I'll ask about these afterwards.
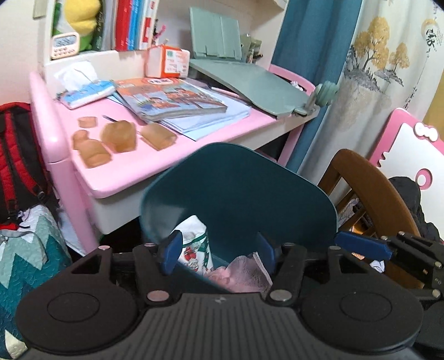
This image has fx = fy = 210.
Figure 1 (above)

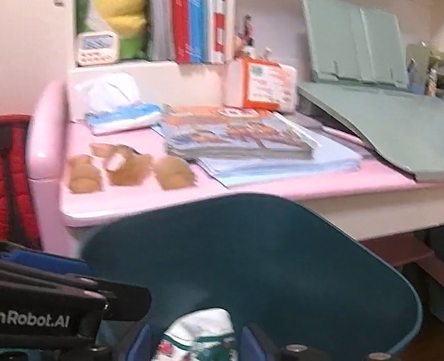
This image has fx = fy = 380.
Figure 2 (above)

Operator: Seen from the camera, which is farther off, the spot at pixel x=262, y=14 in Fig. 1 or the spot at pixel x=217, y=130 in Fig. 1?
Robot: The spot at pixel x=262, y=14 in Fig. 1
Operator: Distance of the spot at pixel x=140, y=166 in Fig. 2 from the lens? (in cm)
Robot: 40.2 cm
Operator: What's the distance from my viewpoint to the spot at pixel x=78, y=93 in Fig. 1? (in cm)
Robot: 34.0 cm
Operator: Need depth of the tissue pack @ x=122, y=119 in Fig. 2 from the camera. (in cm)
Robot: 58.5 cm
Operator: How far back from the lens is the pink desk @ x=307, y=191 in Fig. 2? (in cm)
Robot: 42.6 cm
